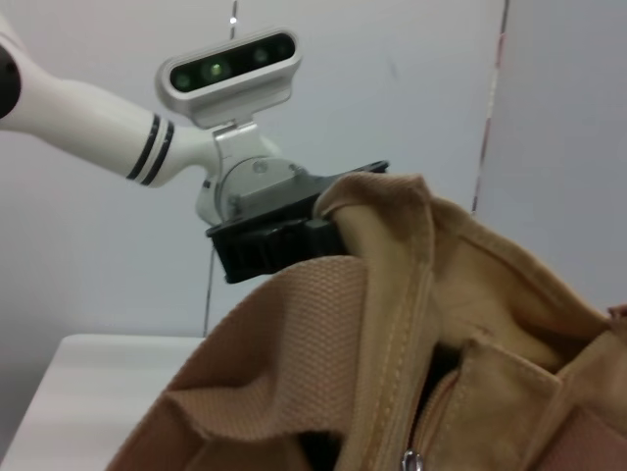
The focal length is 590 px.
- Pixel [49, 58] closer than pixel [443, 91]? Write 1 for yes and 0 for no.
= 1
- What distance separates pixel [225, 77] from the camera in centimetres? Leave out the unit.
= 36.3
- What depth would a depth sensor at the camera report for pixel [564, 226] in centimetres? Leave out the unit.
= 74.6
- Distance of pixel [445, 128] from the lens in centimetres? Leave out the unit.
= 88.3
